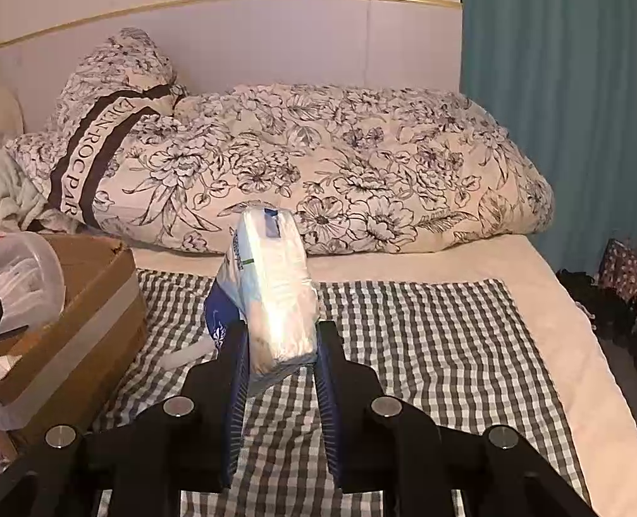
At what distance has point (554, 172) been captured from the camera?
1.37 meters

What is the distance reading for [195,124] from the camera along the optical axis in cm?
80.4

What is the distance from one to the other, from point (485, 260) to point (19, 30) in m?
2.11

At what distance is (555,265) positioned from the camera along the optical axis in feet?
5.24

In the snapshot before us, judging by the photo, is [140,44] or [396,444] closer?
[396,444]

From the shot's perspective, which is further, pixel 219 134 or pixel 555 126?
pixel 555 126

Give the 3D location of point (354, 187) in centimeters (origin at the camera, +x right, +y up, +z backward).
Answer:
(6.9, 13.3, -72.6)

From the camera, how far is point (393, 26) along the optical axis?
45.22 inches

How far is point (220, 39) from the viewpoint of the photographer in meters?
1.22

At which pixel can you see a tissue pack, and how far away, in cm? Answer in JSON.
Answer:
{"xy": [272, 297], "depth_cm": 11.2}

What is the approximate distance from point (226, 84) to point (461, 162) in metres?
0.94

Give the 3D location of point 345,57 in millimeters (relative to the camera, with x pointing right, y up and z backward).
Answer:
(104, 689, -1224)

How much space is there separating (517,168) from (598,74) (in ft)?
2.98

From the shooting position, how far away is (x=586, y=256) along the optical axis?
1575mm

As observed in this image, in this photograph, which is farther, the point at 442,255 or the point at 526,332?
the point at 442,255

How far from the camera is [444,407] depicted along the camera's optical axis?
41.7 cm

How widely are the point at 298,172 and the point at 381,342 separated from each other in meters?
0.37

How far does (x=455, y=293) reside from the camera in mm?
604
